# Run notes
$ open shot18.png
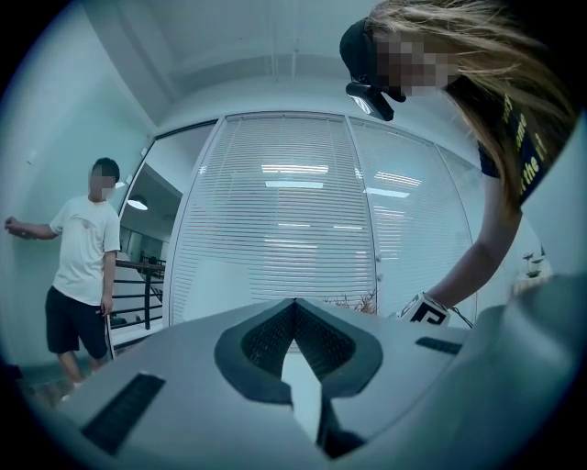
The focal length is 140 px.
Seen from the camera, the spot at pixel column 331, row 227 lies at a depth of 69.6 centimeters.
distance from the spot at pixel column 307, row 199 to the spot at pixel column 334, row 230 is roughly 22.1 centimeters
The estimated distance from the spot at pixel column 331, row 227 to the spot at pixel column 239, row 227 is 47.3 centimeters.
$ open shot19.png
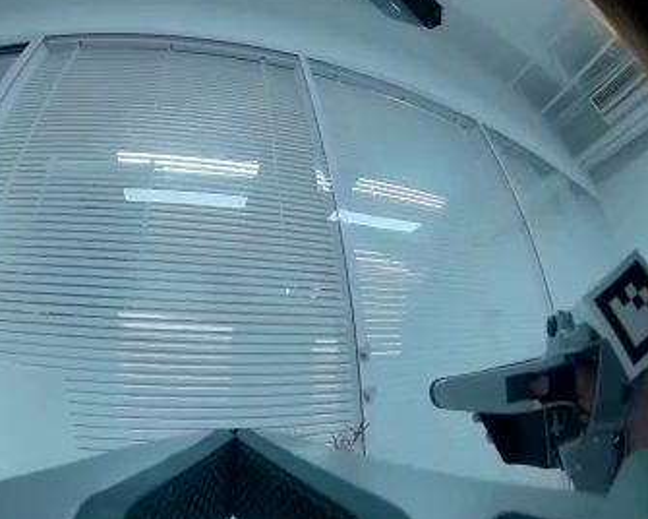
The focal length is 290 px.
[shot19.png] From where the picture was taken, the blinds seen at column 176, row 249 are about 60.9 centimeters away.
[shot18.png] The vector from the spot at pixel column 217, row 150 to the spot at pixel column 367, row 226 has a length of 111.3 centimeters.
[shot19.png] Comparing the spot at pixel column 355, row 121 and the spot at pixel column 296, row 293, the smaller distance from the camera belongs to the spot at pixel column 296, row 293.
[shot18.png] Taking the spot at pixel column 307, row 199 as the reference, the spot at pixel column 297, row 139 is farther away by 13.9 centimeters.
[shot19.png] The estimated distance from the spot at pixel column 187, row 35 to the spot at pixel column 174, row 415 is 128.0 centimeters.
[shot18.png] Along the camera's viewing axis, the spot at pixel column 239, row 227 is 68.8 centimeters out.
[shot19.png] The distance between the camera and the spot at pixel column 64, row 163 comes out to 55.4 centimeters.
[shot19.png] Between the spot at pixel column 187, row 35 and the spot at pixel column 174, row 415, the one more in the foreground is the spot at pixel column 174, row 415.
